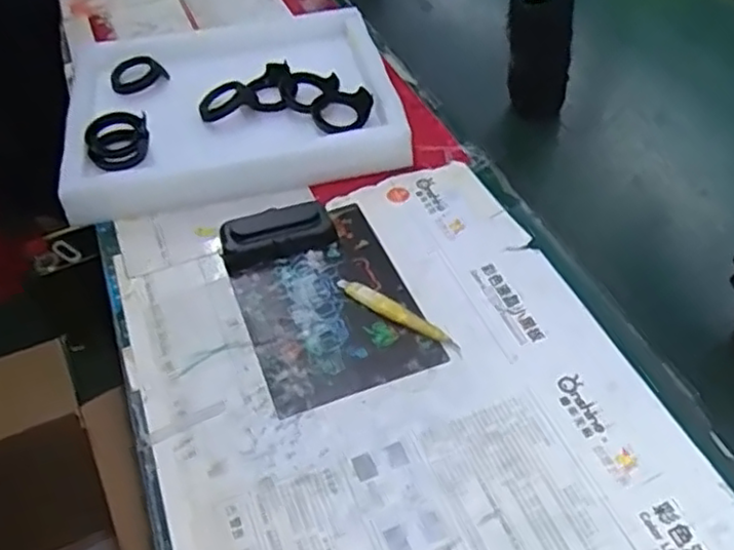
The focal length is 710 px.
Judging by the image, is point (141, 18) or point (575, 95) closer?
point (141, 18)

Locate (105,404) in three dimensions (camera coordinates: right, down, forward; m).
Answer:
(-0.386, 0.191, 1.041)

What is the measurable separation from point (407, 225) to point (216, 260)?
187 mm

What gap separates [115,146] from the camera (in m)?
0.762

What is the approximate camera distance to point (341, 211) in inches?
28.21

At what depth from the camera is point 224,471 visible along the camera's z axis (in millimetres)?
521

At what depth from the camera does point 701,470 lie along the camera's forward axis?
502 mm

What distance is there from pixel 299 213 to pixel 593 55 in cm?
81.6

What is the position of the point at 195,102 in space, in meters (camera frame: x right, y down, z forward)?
(-0.196, -0.198, 0.811)

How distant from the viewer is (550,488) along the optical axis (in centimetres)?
49.9

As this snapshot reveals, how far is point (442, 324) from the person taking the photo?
1.969ft

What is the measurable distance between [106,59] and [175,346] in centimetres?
45.4

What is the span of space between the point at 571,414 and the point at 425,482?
125mm

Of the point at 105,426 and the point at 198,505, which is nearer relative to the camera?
the point at 198,505

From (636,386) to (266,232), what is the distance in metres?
0.344

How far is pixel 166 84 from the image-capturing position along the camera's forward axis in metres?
0.852

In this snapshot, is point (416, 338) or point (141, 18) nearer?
point (416, 338)

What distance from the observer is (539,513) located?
487mm

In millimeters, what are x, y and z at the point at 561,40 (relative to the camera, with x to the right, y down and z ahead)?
(210, -254, 771)

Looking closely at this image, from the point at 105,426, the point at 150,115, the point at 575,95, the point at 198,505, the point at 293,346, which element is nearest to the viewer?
the point at 198,505

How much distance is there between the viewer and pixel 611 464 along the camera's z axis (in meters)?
0.509

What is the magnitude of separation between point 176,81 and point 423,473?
582mm

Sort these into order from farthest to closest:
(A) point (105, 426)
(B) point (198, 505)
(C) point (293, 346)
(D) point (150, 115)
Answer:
(A) point (105, 426)
(D) point (150, 115)
(C) point (293, 346)
(B) point (198, 505)
